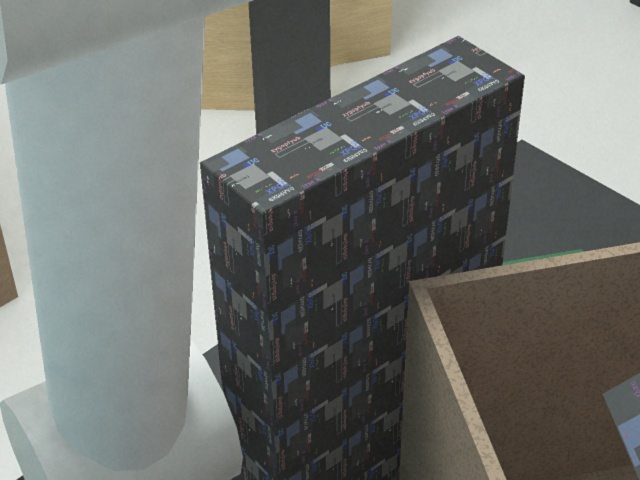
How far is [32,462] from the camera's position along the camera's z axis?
72.5 cm

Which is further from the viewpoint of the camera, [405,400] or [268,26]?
[268,26]

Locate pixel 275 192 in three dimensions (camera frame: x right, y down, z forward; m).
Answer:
(-0.023, -0.025, 0.650)

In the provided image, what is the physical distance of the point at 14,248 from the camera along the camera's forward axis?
2.023 metres

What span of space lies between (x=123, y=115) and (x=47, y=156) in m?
0.044

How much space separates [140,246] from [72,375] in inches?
4.79

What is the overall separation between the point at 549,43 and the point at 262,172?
1.890m

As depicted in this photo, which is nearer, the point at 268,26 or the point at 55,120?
the point at 55,120

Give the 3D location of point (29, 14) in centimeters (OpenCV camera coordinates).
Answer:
(-9.2, -7.1, 38.9)

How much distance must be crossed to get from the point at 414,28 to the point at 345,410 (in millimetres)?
1794

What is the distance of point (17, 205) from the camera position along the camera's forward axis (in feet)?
6.904

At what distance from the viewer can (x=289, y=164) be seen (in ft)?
2.189

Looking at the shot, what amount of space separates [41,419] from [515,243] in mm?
505

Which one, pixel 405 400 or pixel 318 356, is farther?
pixel 405 400

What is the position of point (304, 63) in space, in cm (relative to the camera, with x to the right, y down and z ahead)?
(-2.7, -30.7, 214.0)

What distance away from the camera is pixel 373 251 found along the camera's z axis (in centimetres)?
72.2

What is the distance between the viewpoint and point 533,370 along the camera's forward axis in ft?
2.616

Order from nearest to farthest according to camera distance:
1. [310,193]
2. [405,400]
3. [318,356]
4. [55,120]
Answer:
[55,120]
[310,193]
[318,356]
[405,400]

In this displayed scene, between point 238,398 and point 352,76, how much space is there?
1.653 meters

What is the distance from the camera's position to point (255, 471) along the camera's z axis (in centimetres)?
81.5

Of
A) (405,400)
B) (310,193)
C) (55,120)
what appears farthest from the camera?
(405,400)

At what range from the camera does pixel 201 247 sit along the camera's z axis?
6.626ft

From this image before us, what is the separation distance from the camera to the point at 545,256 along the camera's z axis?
3.343 ft
